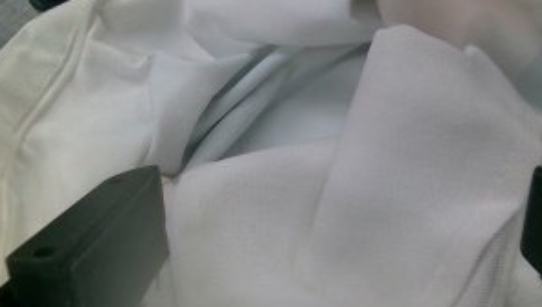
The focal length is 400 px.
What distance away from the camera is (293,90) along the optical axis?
0.760 ft

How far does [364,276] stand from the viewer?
125 millimetres

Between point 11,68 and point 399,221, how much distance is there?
0.20m

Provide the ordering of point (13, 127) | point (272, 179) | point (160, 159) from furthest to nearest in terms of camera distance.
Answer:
point (13, 127) > point (160, 159) > point (272, 179)

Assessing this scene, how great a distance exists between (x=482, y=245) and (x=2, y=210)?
0.19m

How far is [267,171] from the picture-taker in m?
0.16

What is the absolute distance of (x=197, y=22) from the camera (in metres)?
0.22

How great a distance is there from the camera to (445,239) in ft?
0.39

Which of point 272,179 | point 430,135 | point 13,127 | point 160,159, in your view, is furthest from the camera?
point 13,127

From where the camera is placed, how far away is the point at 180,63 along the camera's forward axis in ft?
0.66

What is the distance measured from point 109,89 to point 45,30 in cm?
4.9

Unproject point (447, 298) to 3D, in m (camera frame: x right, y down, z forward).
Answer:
(0.049, 0.040, 0.106)

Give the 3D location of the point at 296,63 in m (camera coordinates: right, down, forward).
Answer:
(0.015, -0.050, 0.221)

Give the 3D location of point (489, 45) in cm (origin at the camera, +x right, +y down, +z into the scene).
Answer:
(9.7, -4.8, 16.9)

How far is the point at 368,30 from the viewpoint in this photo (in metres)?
0.20

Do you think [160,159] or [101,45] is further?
[101,45]

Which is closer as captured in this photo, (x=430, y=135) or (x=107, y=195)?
(x=107, y=195)

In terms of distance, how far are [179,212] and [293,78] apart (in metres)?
0.11

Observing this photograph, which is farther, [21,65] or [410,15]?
[21,65]

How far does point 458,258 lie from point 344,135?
59 mm

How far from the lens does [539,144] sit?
5.17 inches

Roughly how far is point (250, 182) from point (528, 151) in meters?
0.10

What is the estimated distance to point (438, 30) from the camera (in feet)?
0.60
